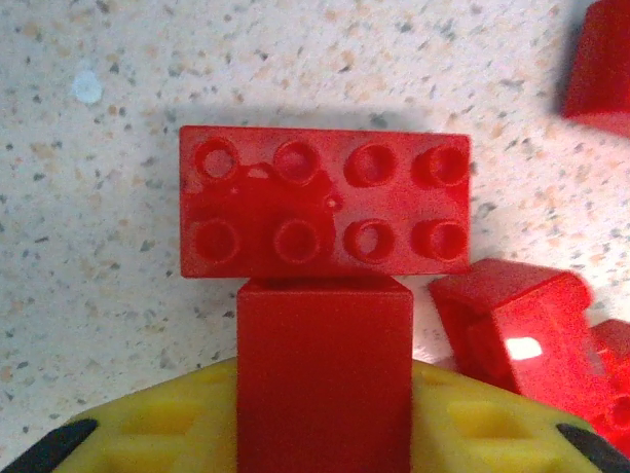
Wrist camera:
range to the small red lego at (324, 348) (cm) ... 7
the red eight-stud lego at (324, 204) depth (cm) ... 8
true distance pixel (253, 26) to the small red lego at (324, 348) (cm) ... 8
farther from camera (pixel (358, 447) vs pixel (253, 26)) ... pixel (253, 26)
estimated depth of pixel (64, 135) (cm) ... 10
